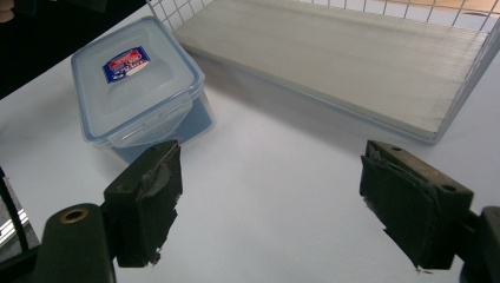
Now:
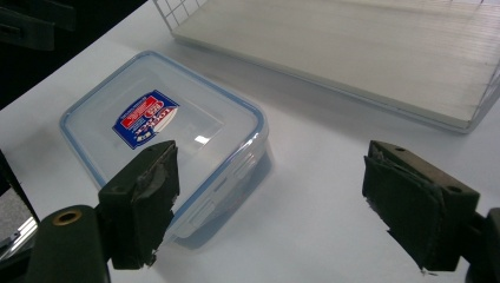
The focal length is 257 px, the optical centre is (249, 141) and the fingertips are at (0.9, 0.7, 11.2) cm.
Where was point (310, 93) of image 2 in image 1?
[294, 101]
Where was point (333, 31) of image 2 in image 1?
[318, 44]
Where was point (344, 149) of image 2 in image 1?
[323, 154]
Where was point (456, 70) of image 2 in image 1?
[427, 85]
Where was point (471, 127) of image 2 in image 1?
[437, 138]
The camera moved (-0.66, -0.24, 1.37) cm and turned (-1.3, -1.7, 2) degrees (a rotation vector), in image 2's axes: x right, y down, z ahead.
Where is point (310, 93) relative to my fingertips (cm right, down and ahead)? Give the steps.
In image 1: (294, 101)
Lens distortion: small
With the camera's turn undone = (294, 101) rotated by (1.3, 1.7, -2) degrees = (301, 93)
Shift in x = 301 - 310 = -9 px, too small to triangulate
Depth by eye ≈ 27.5 cm
Right of the camera = (x - centre x) × depth / focal length = (310 - 249) × 27.5 / 257 = 6.5 cm
Down from the camera = (y - centre y) × depth / focal length = (93 - 141) × 27.5 / 257 = -5.1 cm
From the fingertips = (right, down, depth) - fingertips = (6.5, -5.1, 27.5) - (0.9, 0.7, 11.2) = (5.6, -5.8, 16.3) cm
Would closing now pinch that exact spot? no
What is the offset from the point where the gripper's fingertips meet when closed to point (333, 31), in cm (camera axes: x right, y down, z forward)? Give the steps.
In image 1: (318, 44)
Lens distortion: small, but there's too little parallax to triangulate reliably
Depth by eye ≈ 29.8 cm
Right of the camera = (x - centre x) × depth / focal length = (333 - 249) × 29.8 / 257 = 9.7 cm
Down from the camera = (y - centre y) × depth / focal length = (31 - 141) × 29.8 / 257 = -12.8 cm
From the fingertips = (right, down, depth) - fingertips = (9.7, -12.8, 29.8) - (0.9, 0.7, 11.2) = (8.8, -13.5, 18.6) cm
Would closing now pinch that exact spot? no
